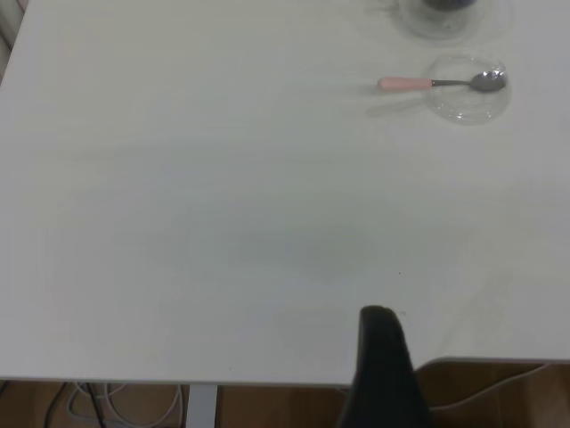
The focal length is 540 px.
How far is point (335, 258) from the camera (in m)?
0.488
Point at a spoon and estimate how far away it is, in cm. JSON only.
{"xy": [487, 80], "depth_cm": 56.9}
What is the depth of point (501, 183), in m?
0.518
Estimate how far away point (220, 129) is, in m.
0.550
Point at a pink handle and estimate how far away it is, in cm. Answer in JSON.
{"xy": [386, 84], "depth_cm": 57.1}
